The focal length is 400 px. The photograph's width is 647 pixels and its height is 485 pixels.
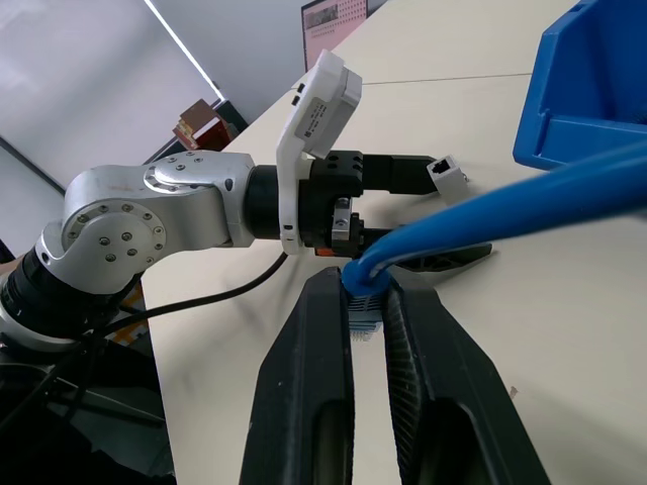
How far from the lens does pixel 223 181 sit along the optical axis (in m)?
0.24

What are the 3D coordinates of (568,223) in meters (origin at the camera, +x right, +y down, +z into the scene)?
(0.030, -0.002, 0.047)

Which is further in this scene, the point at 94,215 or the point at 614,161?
the point at 94,215

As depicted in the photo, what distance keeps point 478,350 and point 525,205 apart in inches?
1.13

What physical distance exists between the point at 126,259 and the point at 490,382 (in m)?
0.22

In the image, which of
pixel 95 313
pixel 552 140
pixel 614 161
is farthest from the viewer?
pixel 95 313

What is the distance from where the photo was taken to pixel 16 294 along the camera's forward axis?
23.8cm

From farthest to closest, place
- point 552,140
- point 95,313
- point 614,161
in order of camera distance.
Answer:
point 95,313
point 552,140
point 614,161

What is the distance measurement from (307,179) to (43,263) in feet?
0.52

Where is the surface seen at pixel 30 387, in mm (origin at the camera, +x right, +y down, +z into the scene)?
(-200, 101, 275)

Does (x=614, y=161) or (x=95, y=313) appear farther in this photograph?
(x=95, y=313)

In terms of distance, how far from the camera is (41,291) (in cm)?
23.4

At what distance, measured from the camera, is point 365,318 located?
93 mm

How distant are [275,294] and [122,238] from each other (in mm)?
126

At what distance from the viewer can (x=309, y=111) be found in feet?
0.63

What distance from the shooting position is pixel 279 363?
6.5cm

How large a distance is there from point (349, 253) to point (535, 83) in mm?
129

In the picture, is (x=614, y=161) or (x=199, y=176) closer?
(x=614, y=161)

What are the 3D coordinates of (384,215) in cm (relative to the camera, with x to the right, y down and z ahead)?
(5.1, -2.0, 30.1)

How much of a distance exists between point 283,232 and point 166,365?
0.18 m

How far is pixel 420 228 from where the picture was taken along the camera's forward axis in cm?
6.1

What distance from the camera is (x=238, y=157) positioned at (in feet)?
0.83

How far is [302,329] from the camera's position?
6.9cm
